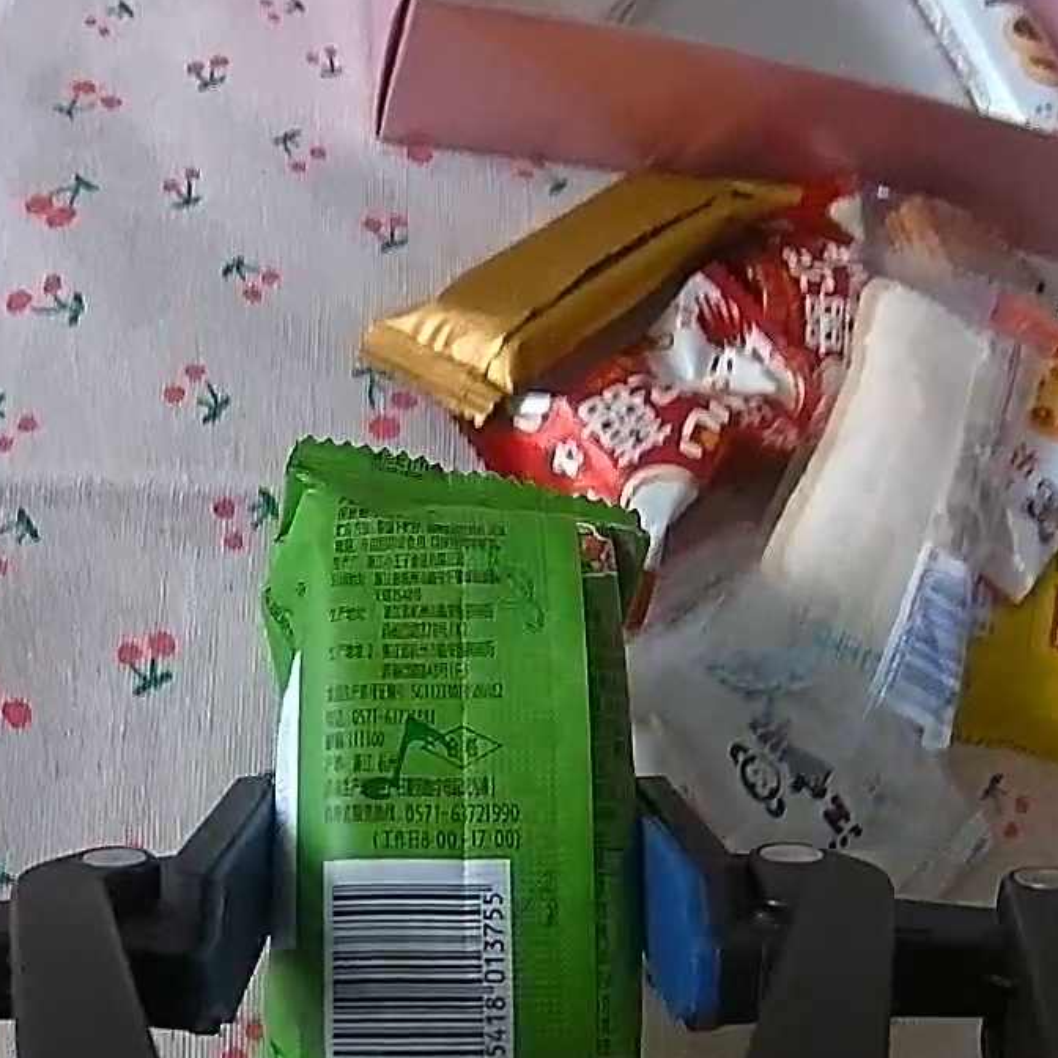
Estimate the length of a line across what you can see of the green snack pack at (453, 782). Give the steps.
Physical size ≈ 3.9 cm
Opposite edges: (276, 782), (634, 784)
Size in the image = √((634 - 276)² + (784 - 782)²) = 358 px
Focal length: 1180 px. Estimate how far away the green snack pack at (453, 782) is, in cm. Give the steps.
Depth = focal length × physical size / size in the image = 1180 × 3.9 / 358 = 12.9 cm
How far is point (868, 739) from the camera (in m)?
0.197
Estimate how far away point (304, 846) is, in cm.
12.2
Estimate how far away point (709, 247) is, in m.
0.254
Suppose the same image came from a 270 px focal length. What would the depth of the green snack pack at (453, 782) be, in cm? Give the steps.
Depth = focal length × physical size / size in the image = 270 × 3.9 / 358 = 2.9 cm
